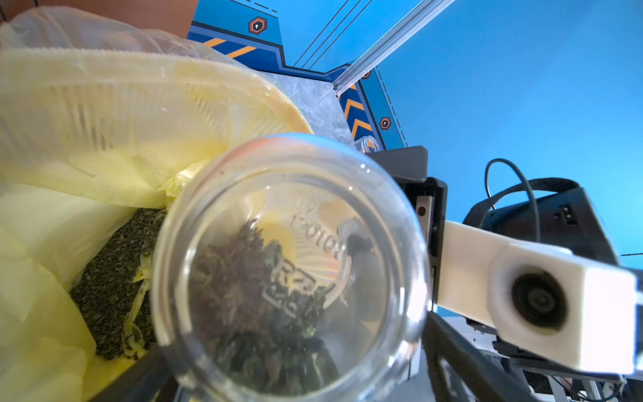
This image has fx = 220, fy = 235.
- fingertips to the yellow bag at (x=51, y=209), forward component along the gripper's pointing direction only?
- ~10.9 centimeters
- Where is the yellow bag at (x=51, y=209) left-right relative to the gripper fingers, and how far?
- 23.1 centimeters to the left
